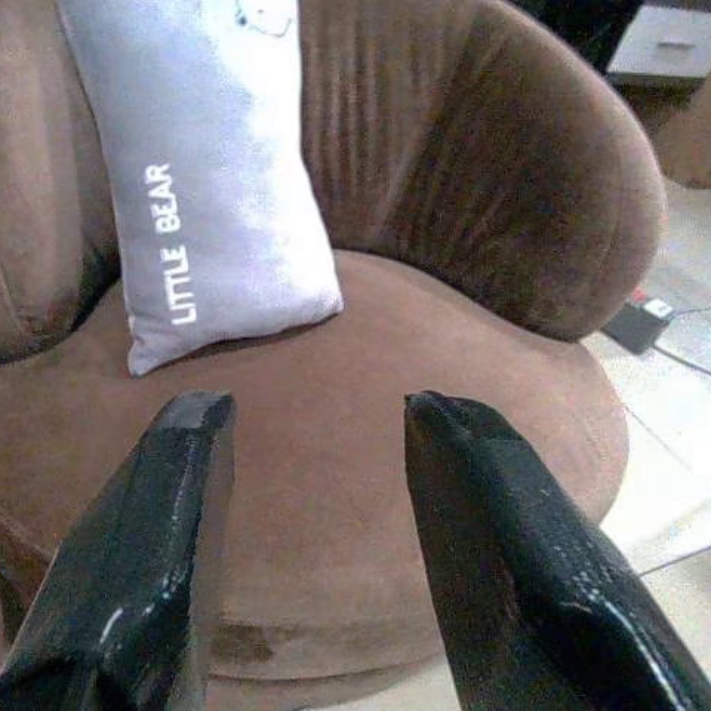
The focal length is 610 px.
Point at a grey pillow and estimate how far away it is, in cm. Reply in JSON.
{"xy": [193, 165], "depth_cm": 56.1}
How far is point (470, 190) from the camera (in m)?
0.791
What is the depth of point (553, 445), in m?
0.622
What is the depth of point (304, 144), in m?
0.786
